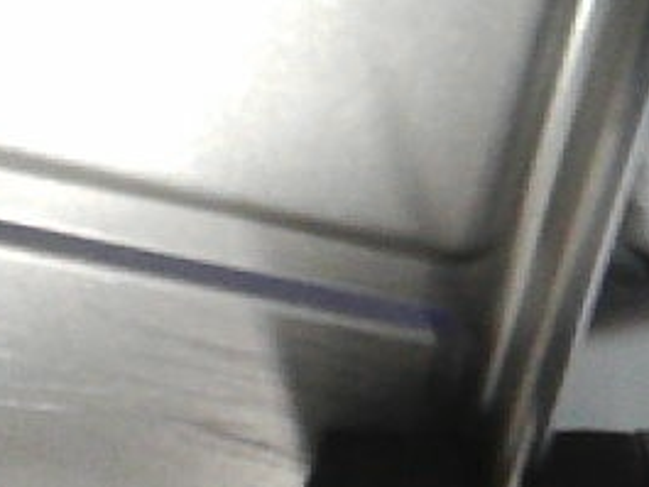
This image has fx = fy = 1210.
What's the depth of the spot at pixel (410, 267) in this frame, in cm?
about 12.1 cm
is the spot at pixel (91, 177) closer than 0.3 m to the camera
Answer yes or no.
yes
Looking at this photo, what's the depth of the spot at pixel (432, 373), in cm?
about 12.3 cm
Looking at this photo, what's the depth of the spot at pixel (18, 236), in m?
about 0.127 m
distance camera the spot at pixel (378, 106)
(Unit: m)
about 0.117 m
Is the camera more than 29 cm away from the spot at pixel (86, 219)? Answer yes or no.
no
